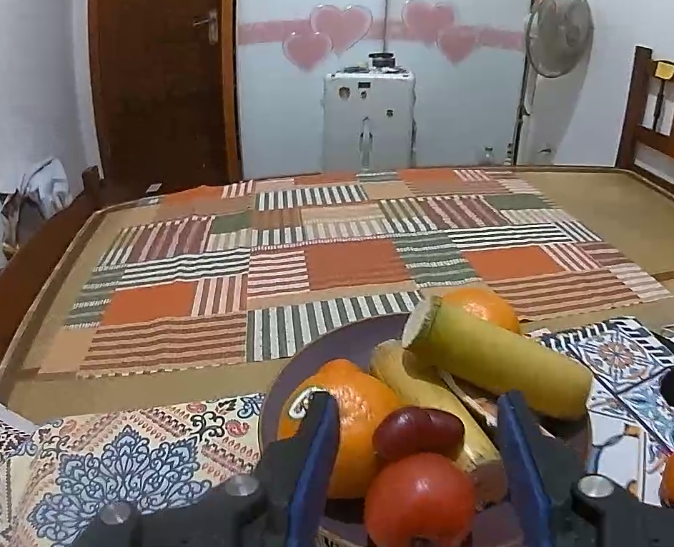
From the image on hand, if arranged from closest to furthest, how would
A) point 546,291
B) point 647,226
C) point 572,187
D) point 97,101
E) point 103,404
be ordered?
point 103,404, point 546,291, point 647,226, point 572,187, point 97,101

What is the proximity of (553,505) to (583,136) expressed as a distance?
208.3 cm

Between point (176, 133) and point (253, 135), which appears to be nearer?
point (253, 135)

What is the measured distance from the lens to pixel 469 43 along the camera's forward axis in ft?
6.227

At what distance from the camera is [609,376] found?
0.915ft

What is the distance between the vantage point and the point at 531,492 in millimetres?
74

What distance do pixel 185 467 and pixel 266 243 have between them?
699 millimetres

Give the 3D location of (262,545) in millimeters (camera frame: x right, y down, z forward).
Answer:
(-16, 48, 68)

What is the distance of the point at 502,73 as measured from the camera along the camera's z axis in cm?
198.6

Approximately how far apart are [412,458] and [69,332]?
729mm

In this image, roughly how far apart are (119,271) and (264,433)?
2.502 feet

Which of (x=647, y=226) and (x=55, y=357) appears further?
(x=647, y=226)

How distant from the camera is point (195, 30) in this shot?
7.178 feet

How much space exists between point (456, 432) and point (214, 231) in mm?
882

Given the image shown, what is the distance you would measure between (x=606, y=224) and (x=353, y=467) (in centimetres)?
107.1

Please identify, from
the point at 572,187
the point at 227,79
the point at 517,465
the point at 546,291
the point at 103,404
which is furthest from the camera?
the point at 227,79

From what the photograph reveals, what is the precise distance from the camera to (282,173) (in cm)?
211.7

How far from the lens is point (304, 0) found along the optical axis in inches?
67.99

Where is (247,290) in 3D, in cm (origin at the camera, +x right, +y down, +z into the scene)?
(-15.9, 2.8, 76.9)

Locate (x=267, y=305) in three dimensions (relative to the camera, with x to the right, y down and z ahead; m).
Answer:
(-0.116, 0.053, 0.723)

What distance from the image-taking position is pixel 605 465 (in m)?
0.213

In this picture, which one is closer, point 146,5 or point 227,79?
point 227,79

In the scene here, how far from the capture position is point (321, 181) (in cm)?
125.5
